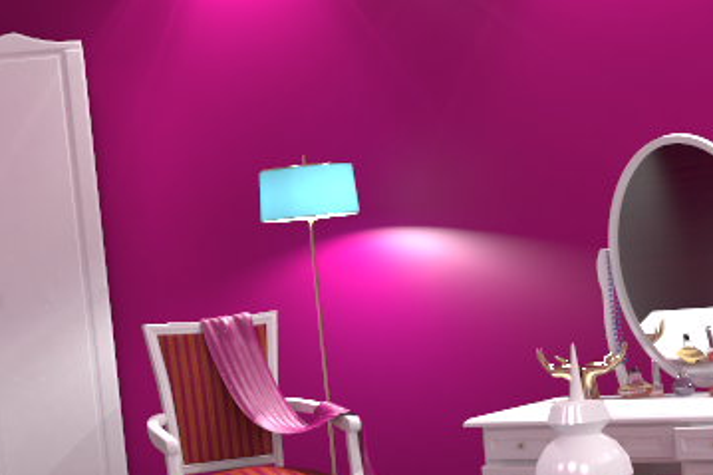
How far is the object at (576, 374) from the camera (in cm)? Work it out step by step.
Edge pixels: (536, 353), (623, 359)
Actual size ≈ 23.4 cm
Apparent size = √((623 - 536)² + (359 - 353)²) = 87 px
Focal length ≈ 1760 px
Distance = focal length · actual size / apparent size = 1760 · 23.4 / 87 = 473.4 cm
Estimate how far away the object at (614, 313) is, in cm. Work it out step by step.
Edge pixels: (599, 251), (623, 361)
Actual size ≈ 30.3 cm
Apparent size = √((623 - 599)² + (361 - 251)²) = 113 px
Distance = focal length · actual size / apparent size = 1760 · 30.3 / 113 = 471.9 cm
